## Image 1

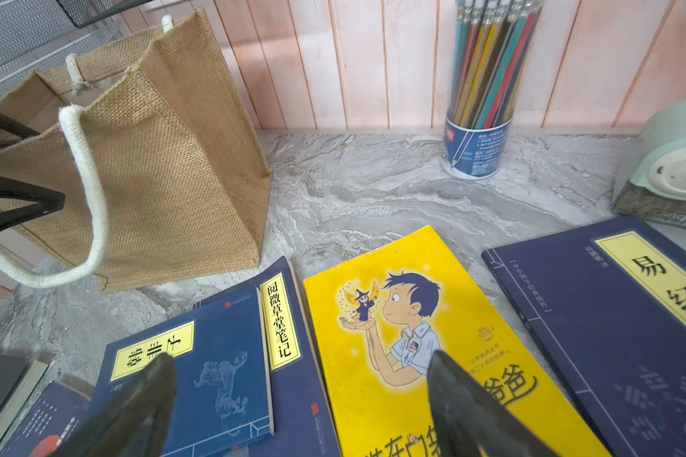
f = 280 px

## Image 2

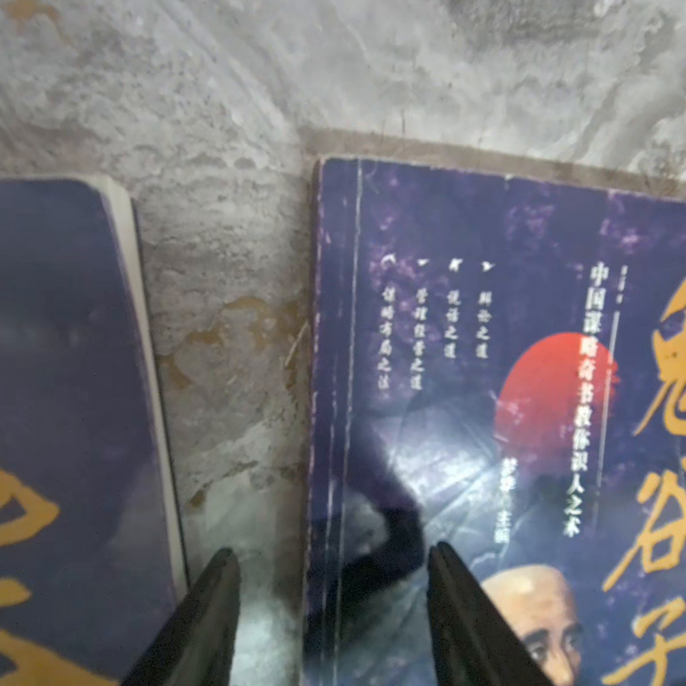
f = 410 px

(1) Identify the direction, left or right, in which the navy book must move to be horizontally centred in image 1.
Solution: left
